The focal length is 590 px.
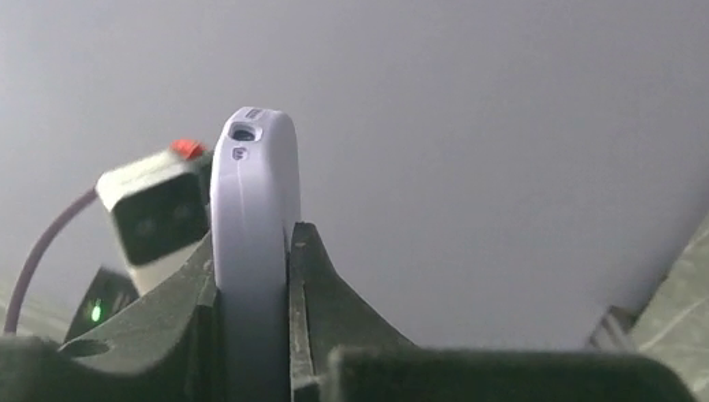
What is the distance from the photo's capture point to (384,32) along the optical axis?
66.4cm

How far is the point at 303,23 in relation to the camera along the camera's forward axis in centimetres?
66.2

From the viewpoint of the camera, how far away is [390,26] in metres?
0.66

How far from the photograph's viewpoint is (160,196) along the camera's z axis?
254 mm

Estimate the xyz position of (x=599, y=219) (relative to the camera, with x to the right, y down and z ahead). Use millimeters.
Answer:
(286, 20, 738)

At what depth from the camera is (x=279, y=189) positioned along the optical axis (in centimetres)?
10.8

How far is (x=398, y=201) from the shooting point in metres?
0.74

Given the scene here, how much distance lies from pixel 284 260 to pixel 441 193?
641 mm

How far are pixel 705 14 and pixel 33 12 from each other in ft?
2.49

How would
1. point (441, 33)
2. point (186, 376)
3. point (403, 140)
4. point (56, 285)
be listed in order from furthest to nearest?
point (56, 285) → point (403, 140) → point (441, 33) → point (186, 376)

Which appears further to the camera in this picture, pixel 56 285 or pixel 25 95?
pixel 56 285

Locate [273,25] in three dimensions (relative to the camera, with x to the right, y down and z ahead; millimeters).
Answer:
(-93, -202, 664)

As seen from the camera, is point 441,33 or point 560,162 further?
point 560,162

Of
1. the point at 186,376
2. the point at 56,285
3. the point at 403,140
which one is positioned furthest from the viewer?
the point at 56,285

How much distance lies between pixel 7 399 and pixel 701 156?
788 millimetres

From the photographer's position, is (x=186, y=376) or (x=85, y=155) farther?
(x=85, y=155)

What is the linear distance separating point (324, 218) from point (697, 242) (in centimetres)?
41.6

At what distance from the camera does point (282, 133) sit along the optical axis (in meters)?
0.12

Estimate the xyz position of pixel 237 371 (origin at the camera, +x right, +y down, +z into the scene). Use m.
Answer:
(-0.020, 0.029, 0.102)

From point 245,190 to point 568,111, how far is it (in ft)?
2.13

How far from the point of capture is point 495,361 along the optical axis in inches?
1.38

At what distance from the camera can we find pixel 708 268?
662mm

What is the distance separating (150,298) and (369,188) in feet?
2.11
